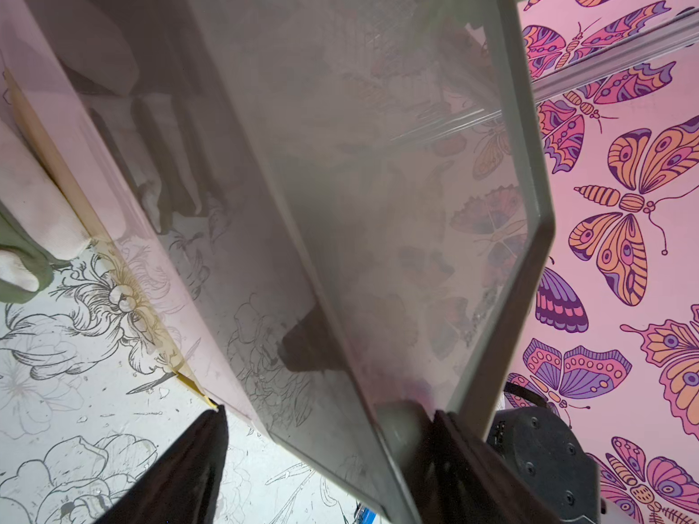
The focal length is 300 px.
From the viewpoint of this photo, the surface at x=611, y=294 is 61.7 centimetres away.
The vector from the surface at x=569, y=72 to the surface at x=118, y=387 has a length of 84.8 centimetres.
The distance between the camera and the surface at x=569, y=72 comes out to 62.2 centimetres.
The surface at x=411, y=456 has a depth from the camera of 8.7 centimetres.
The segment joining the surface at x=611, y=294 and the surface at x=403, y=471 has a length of 72.4 centimetres.
